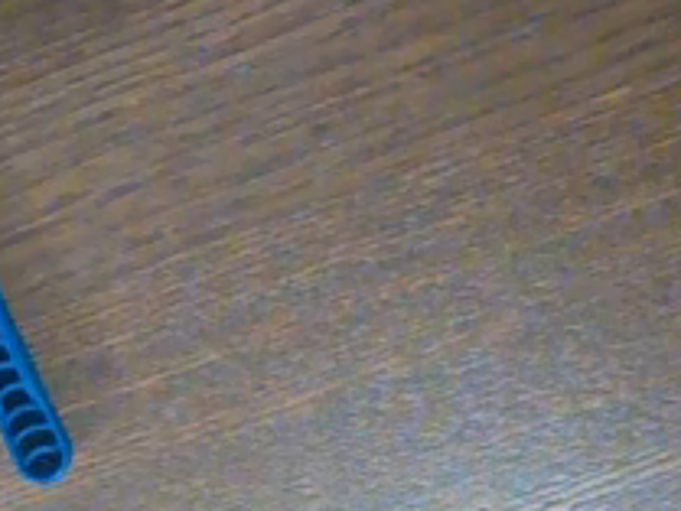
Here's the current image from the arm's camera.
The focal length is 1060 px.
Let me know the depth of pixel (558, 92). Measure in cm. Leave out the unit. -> 21.7
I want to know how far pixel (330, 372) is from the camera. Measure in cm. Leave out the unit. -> 21.3
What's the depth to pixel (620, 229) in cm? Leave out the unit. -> 21.9
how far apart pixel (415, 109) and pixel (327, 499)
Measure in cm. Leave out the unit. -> 8.0
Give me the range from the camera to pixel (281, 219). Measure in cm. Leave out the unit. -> 21.1
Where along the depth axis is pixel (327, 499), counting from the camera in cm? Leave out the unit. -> 21.3
